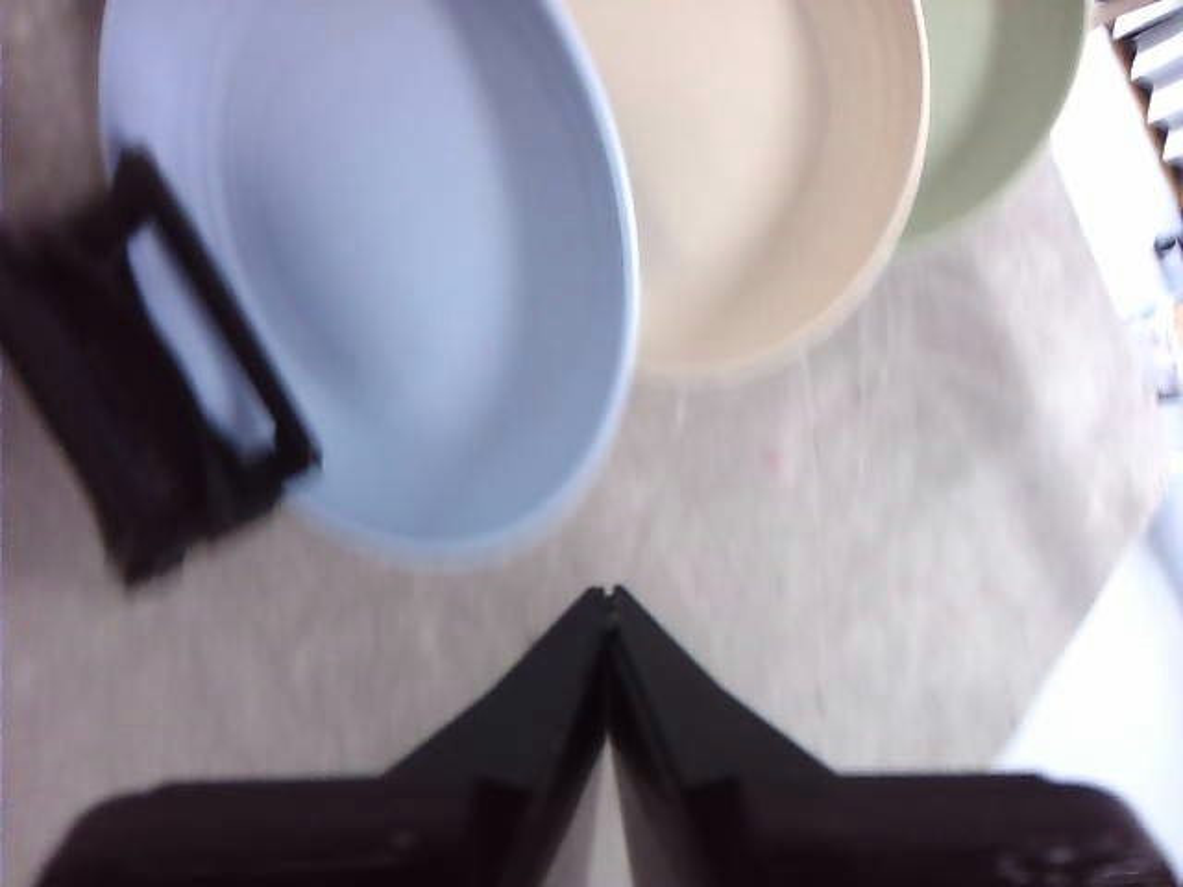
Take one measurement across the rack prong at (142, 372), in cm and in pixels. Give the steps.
Physical size: about 12.1 cm
Edge pixels: (56, 218), (231, 533)
Size in the image = sqrt((231 - 56)^2 + (533 - 218)^2) = 360 px
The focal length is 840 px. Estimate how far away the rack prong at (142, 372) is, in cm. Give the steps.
Distance = focal length * physical size / size in the image = 840 * 12.1 / 360 = 28.2 cm
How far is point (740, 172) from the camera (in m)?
0.313
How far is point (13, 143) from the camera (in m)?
0.290
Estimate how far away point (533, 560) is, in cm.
38.0
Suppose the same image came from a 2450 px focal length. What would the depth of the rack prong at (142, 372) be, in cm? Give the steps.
Distance = focal length * physical size / size in the image = 2450 * 12.1 / 360 = 82.3 cm
